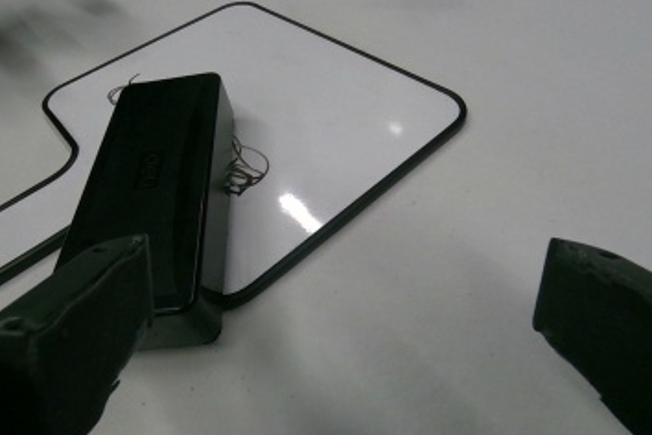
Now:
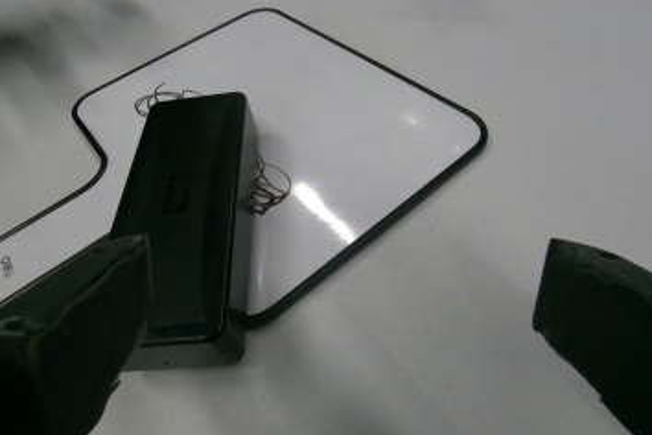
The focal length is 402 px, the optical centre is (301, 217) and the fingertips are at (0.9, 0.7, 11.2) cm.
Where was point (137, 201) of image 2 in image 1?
[105, 180]
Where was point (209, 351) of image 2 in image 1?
[181, 327]
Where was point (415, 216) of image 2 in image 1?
[397, 191]
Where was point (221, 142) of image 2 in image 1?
[194, 120]
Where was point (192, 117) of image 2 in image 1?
[164, 98]
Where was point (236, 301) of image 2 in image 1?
[212, 281]
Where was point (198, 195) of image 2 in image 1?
[169, 172]
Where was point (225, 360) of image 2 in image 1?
[199, 338]
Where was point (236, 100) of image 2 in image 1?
[210, 80]
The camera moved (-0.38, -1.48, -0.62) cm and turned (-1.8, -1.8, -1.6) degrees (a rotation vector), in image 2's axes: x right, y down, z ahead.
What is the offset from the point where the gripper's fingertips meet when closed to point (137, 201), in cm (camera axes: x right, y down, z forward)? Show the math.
In image 1: (105, 180)
Lens distortion: small
Without the rotation = (105, 180) rotated by (1.8, 1.8, 1.6) degrees = (121, 163)
Disparity in y = 163 - 201 = -38 px
Pixels from centre = 163 - 217 = -54 px
Depth = (focal length * move down - pixels from centre * move ahead) / disparity = (402 * (-1.48) - (-54) * (-0.62)) / (-38) = (-594.96 - 33.48) / (-38) = -628.44 / (-38) = 16.5 cm
Right of the camera = (x - centre x) * depth / focal length = (137 - 301) * 16.5 / 402 = -6.7 cm
Down from the camera = (y - centre y) * depth / focal length = (201 - 217) * 16.5 / 402 = -0.7 cm
Offset = (right, down, depth) - fingertips = (-6.7, -0.7, 16.5) - (0.9, 0.7, 11.2) = (-7.6, -1.4, 5.3) cm
Between the fingers? no
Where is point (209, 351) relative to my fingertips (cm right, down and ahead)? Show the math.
In image 1: (181, 327)
Lens distortion: small
Without the rotation = (181, 327) rotated by (1.8, 1.8, 1.6) degrees = (193, 309)
Disparity in y = 309 - 351 = -42 px
Pixels from centre = 309 - 217 = 92 px
Depth = (focal length * move down - pixels from centre * move ahead) / disparity = (402 * (-1.48) - 92 * (-0.62)) / (-42) = (-594.96 - (-57.04)) / (-42) = -537.92 / (-42) = 12.8 cm
Right of the camera = (x - centre x) * depth / focal length = (209 - 301) * 12.8 / 402 = -2.9 cm
Down from the camera = (y - centre y) * depth / focal length = (351 - 217) * 12.8 / 402 = 4.3 cm
Offset = (right, down, depth) - fingertips = (-2.9, 4.3, 12.8) - (0.9, 0.7, 11.2) = (-3.8, 3.6, 1.6) cm
Between the fingers? no
